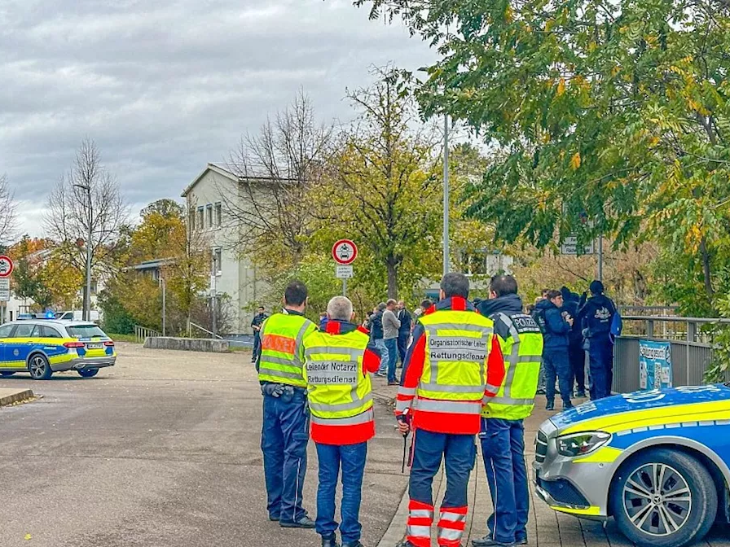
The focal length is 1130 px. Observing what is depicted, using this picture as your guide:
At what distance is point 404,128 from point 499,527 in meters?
23.6

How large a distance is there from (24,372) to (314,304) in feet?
35.5

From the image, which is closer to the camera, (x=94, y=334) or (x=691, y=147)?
(x=691, y=147)

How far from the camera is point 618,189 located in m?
15.2

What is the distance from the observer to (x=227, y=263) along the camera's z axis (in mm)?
62555

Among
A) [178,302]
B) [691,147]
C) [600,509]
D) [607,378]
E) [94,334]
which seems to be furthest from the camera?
[178,302]

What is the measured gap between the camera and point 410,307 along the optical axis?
32.2 m

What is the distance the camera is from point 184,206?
74.7 metres

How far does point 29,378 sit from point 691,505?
21.9 metres

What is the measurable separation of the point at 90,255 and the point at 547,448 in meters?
47.7

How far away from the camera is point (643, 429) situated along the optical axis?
24.7 ft

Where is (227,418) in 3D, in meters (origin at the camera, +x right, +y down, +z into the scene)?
(-1.95, 2.07, 16.00)

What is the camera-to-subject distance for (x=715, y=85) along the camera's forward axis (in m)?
14.5

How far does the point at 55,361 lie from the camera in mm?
25948

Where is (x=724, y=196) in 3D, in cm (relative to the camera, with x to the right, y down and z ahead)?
(411, -88, 1295)

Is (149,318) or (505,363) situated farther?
(149,318)

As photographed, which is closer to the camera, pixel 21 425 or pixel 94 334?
pixel 21 425

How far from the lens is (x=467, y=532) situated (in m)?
8.17

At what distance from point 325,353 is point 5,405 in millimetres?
11876

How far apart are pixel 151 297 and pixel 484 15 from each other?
38065 millimetres

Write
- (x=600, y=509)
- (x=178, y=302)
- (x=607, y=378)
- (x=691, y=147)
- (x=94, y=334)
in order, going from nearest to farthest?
(x=600, y=509)
(x=691, y=147)
(x=607, y=378)
(x=94, y=334)
(x=178, y=302)

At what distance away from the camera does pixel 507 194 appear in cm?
1717

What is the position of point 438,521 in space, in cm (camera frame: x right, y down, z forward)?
(47, 159, 723)
